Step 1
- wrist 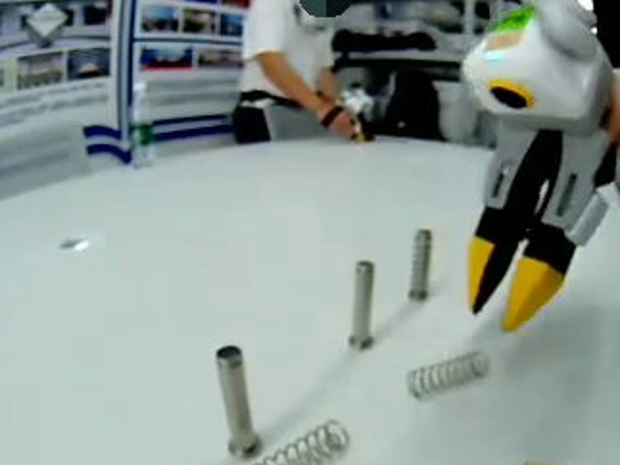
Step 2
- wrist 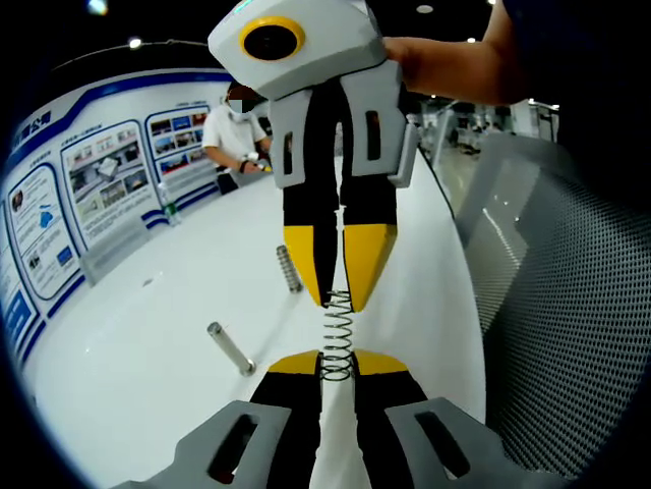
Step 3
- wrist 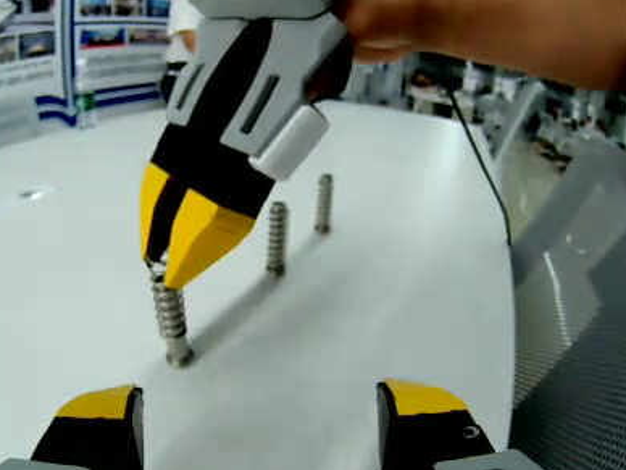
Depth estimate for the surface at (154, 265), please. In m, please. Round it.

Approx. 0.15 metres.

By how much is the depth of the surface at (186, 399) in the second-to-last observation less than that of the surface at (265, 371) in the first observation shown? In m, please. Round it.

0.11 metres.

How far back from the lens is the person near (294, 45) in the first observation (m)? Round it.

Approx. 1.50 metres.

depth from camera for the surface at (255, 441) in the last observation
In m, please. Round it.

Approx. 0.14 metres.

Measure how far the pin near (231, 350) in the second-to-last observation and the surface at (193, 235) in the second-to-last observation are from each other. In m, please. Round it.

Approx. 0.58 metres.

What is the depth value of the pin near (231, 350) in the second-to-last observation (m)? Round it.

Approx. 0.14 metres.

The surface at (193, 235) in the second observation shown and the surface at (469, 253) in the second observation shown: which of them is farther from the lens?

The surface at (193, 235) in the second observation shown.

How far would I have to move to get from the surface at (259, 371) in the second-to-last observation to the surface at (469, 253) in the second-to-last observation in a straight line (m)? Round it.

Approx. 0.32 metres.

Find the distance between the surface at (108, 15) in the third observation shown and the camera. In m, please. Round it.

Approx. 1.66 metres.

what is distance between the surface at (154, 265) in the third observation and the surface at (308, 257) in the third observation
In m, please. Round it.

Approx. 0.17 metres.

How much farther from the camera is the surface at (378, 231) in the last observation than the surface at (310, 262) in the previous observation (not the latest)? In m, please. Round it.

0.25 metres.

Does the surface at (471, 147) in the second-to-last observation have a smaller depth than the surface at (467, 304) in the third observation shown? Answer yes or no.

No.

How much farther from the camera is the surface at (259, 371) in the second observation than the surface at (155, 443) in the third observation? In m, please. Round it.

0.03 metres.

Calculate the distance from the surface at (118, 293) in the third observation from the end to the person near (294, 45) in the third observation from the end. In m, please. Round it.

Approx. 1.41 metres.

